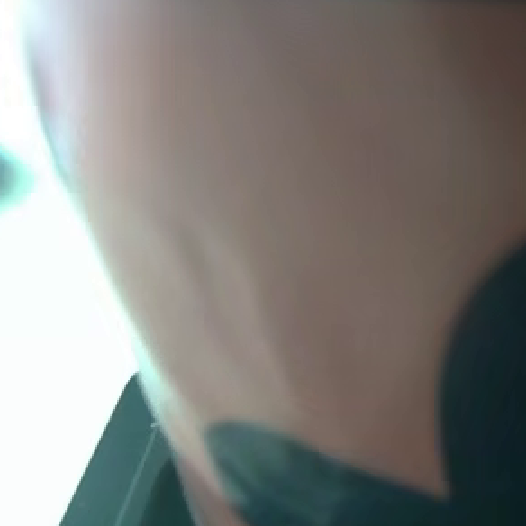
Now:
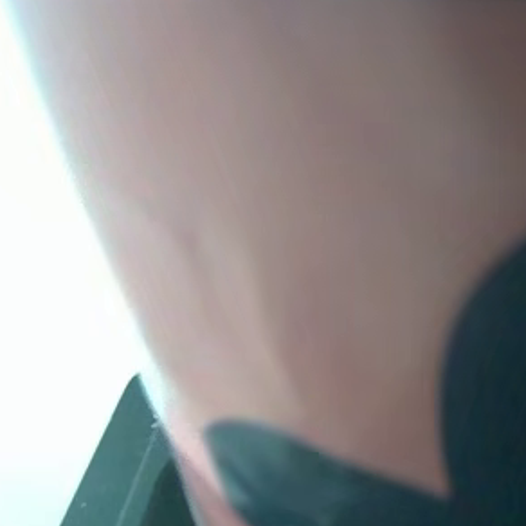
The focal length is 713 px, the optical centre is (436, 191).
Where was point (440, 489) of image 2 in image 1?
moved
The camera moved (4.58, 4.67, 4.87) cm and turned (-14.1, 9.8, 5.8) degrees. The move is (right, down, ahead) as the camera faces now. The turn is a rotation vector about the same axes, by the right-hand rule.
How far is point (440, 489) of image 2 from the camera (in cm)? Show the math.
Match in image 1: it moved, so can't triangulate
Depth by eye ≈ 6.3 cm
